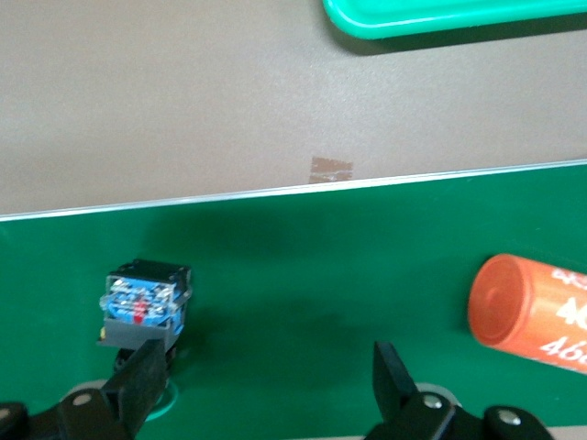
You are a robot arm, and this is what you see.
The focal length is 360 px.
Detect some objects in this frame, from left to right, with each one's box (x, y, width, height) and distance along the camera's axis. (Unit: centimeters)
1. blue electrical relay: [98, 259, 94, 92]; 17.0 cm
2. orange plastic bottle: [469, 254, 118, 120]; 15.7 cm

